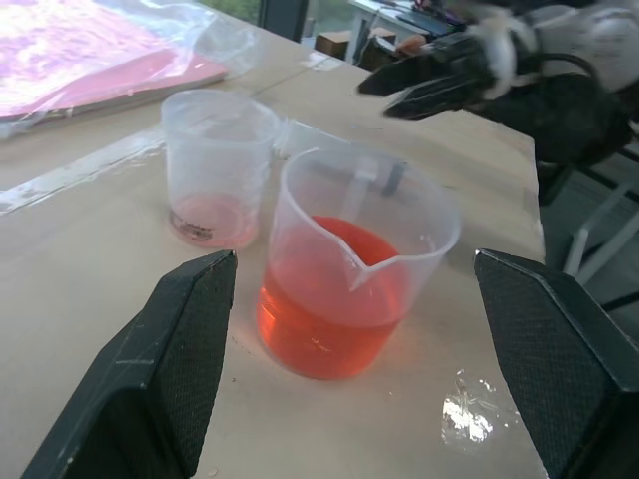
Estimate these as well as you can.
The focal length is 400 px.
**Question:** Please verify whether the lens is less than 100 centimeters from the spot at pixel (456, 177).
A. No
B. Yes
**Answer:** B

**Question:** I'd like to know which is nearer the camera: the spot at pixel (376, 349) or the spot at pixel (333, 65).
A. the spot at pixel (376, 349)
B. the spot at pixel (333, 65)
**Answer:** A

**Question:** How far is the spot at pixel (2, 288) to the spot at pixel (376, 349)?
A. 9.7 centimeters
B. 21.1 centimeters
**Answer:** B

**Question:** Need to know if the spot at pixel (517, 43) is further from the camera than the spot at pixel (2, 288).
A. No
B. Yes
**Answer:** B

